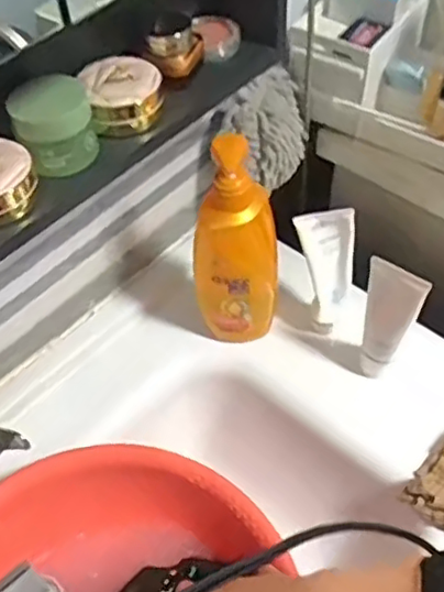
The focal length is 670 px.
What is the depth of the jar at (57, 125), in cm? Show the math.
Endpoints: (40, 76), (69, 176)
Real size ≈ 8.1 cm
Apparent size = √((69 - 40)² + (176 - 76)²) = 104 px
Distance from the camera = focal length × real size / apparent size = 670 × 8.1 / 104 = 52.2 cm
